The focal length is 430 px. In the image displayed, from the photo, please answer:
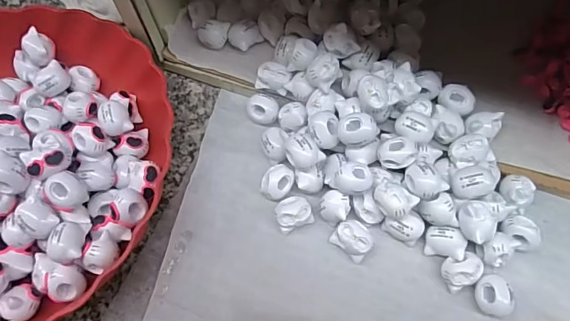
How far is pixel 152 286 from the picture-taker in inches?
11.47

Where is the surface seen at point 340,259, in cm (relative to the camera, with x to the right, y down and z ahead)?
(3.7, 6.6, 29.3)

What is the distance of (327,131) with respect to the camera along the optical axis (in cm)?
29.1

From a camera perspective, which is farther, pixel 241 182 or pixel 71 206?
pixel 241 182

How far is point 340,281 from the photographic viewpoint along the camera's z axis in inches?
11.32

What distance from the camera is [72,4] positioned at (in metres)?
0.391

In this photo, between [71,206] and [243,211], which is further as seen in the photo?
[243,211]

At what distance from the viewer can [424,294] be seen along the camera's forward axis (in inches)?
11.17

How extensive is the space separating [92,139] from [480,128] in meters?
0.266

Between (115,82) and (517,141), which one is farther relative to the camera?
(115,82)

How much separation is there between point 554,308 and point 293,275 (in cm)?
16.8

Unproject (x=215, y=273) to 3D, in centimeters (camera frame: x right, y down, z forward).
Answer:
(-4.6, 7.5, 29.0)

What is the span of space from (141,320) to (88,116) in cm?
14.7

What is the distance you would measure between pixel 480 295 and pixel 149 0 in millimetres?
306

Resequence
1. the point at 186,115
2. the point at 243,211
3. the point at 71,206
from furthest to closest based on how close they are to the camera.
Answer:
1. the point at 186,115
2. the point at 243,211
3. the point at 71,206

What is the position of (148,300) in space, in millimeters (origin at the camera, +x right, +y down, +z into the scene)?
(-90, 92, 288)

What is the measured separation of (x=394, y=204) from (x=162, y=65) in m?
0.216

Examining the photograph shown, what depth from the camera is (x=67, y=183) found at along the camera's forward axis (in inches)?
10.82

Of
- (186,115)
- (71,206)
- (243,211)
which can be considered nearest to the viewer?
(71,206)

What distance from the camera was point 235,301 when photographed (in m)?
0.284

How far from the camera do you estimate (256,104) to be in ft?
1.068

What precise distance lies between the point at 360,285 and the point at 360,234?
0.108 ft

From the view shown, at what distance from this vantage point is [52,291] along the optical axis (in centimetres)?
26.3
